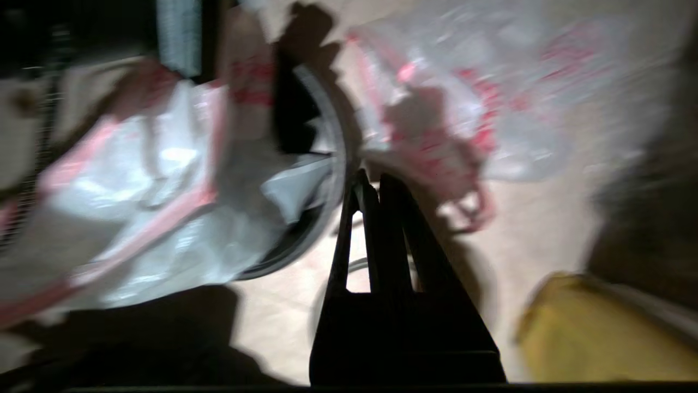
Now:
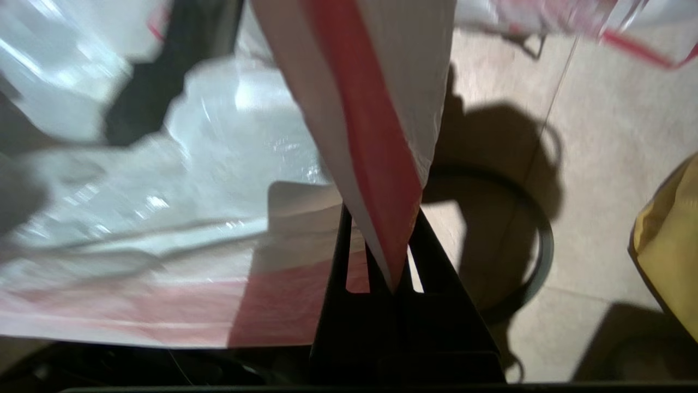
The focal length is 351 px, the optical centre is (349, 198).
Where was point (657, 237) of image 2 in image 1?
[530, 331]
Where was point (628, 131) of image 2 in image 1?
[509, 249]
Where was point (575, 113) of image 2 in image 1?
[473, 231]
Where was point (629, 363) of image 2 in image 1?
out of view
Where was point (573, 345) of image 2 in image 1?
out of view
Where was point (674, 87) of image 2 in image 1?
[538, 222]
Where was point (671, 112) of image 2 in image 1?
[537, 239]
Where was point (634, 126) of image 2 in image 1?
[513, 246]
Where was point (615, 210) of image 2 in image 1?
[503, 307]
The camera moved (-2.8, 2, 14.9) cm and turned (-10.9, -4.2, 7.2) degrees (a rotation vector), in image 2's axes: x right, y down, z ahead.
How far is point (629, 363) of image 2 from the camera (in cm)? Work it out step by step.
Same point in image 1: out of view, so can't triangulate
Depth ≈ 52.6 cm
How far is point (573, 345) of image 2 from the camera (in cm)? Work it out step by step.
Same point in image 1: out of view, so can't triangulate
Depth ≈ 54.3 cm
